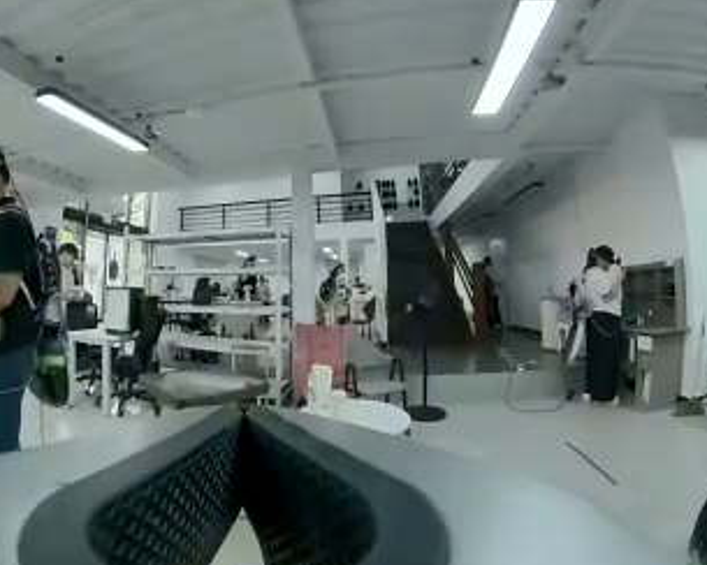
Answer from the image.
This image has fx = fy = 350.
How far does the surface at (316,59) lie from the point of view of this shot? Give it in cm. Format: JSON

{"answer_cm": 231}

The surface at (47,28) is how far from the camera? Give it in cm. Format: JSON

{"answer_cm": 134}

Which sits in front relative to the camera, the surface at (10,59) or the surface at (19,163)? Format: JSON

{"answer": "surface at (10,59)"}

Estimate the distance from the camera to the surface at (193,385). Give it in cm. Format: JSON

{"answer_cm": 196}

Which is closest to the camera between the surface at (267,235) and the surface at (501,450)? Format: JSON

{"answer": "surface at (501,450)"}

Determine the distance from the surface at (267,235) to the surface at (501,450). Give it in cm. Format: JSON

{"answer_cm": 304}

